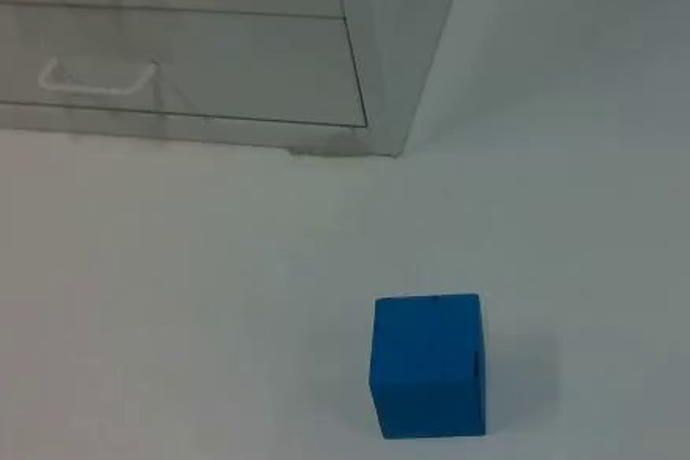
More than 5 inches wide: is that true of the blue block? nope
